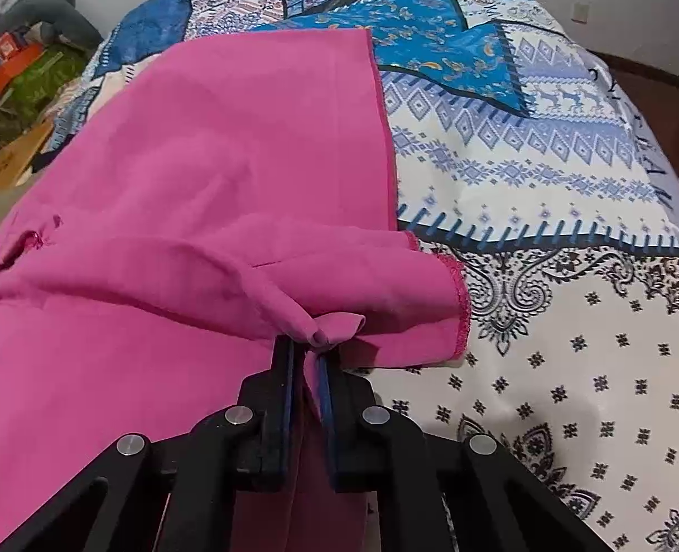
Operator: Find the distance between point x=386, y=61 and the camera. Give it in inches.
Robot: 8.2
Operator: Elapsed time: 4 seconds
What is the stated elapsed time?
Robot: The stated elapsed time is 4 seconds.
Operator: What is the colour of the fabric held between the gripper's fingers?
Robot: The fabric is pink.
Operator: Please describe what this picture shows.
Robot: A black two-fingered gripper is pinching a piece of pink fabric that lies on a bed with a patchwork-style patterned cover.
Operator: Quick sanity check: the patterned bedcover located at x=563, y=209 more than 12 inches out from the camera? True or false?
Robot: False.
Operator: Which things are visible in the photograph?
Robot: A black gripper, a pink piece of fabric and a patterned bedcover are in view.
